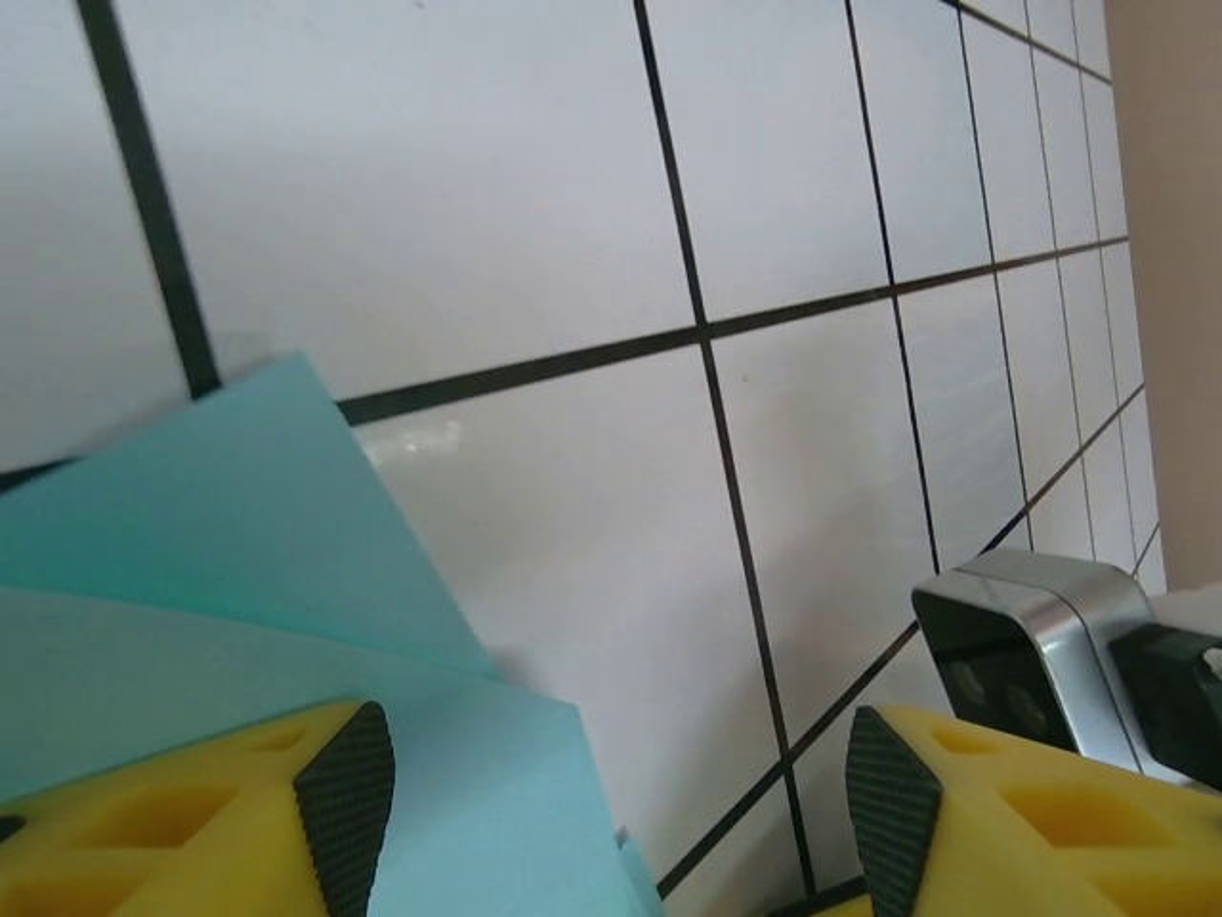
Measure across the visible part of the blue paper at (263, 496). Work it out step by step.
Real size ≈ 3.3 cm
Edges: (240, 620), (289, 359)
Size in pixels = √((289 − 240)² + (620 − 359)²) = 266 px
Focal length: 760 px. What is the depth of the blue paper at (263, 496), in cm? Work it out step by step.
Depth = focal length × real size / size in pixels = 760 × 3.3 / 266 = 9.4 cm
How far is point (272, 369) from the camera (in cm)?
9.5
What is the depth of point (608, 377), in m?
0.139
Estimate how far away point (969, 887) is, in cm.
6.5
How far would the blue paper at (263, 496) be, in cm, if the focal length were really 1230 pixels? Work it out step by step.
Depth = focal length × real size / size in pixels = 1230 × 3.3 / 266 = 15.3 cm
